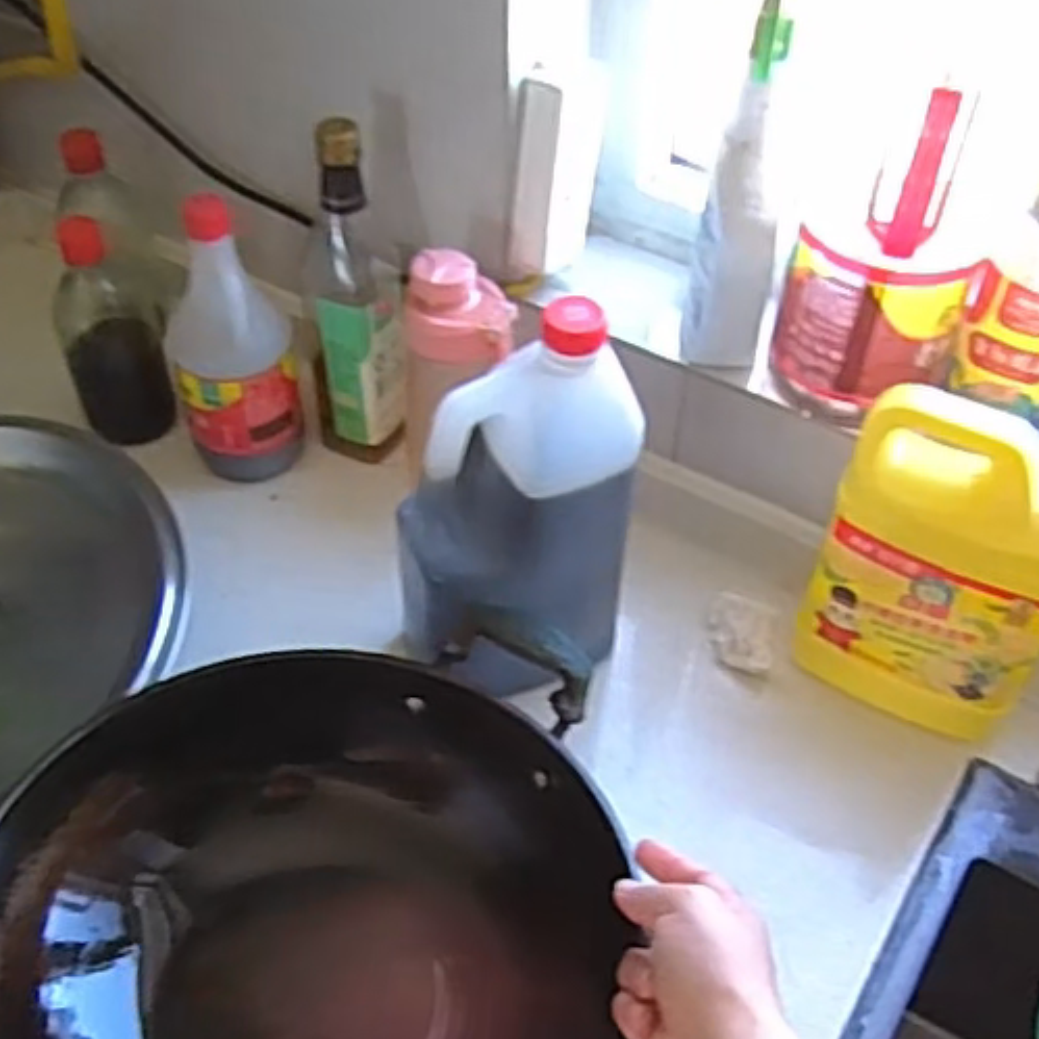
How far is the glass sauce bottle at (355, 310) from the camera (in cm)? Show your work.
Edge pixels: (346, 117), (363, 462)
Real size ≈ 24.9 cm
Size in pixels = √((363 - 346)² + (462 - 117)²) = 345 px
Focal length ≈ 1160 px
Distance from the camera = focal length · real size / size in pixels = 1160 · 24.9 / 345 = 83.7 cm
